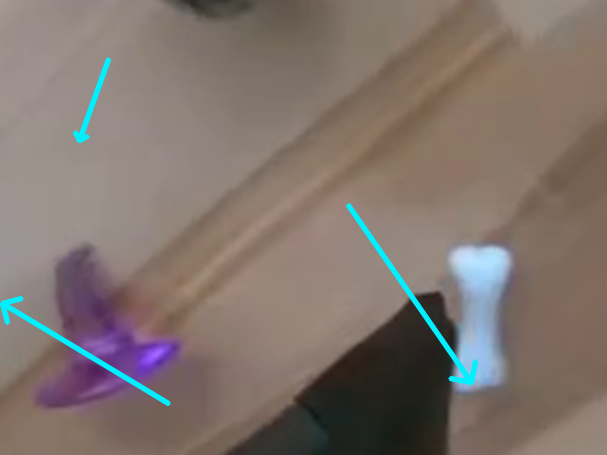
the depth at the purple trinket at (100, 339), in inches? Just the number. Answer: 5.8
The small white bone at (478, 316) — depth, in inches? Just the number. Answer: 5.4
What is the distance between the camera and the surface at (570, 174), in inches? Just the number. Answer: 4.9
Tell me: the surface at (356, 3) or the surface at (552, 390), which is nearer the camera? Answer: surface at (356, 3)
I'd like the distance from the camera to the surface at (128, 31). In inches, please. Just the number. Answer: 4.9
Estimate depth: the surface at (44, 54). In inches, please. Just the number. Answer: 5.1
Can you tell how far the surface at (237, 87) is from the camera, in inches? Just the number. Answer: 5.0
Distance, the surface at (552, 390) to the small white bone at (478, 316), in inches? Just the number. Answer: 0.8
